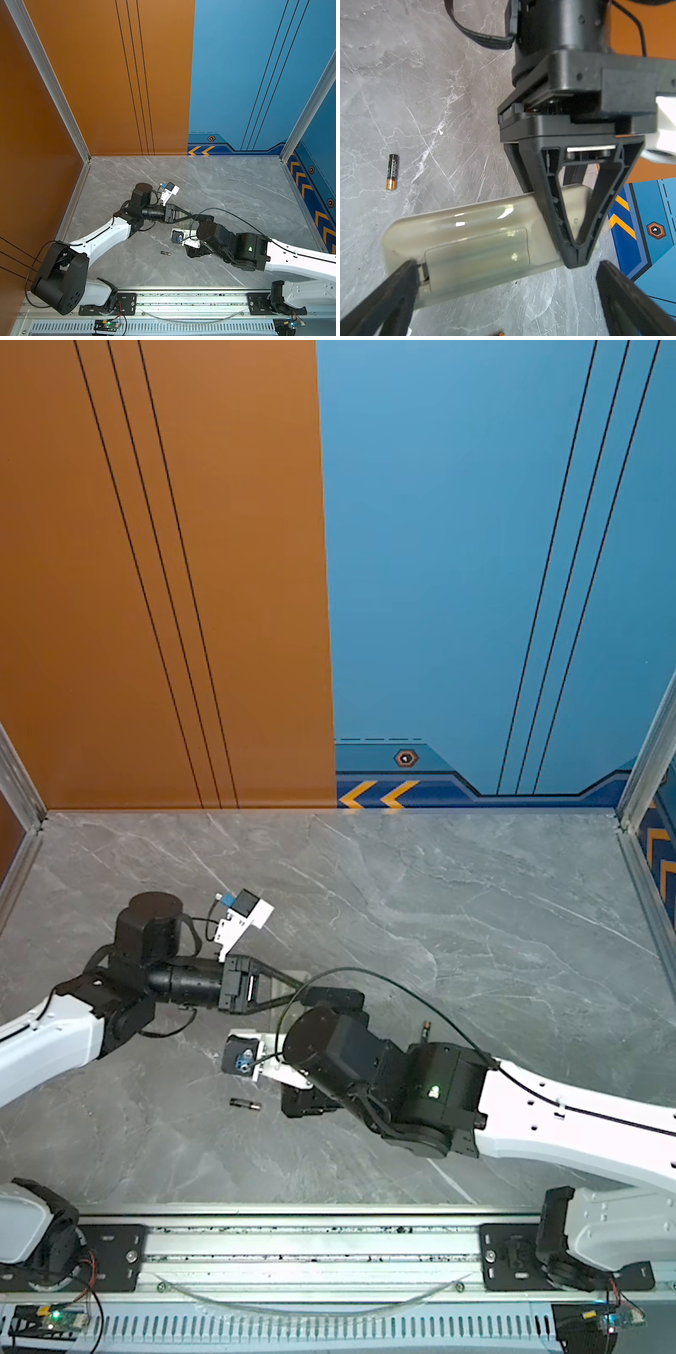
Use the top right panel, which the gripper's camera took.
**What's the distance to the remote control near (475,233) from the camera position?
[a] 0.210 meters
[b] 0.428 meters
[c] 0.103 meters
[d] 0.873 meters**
c

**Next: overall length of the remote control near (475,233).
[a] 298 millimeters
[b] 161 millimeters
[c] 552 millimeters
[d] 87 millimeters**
d

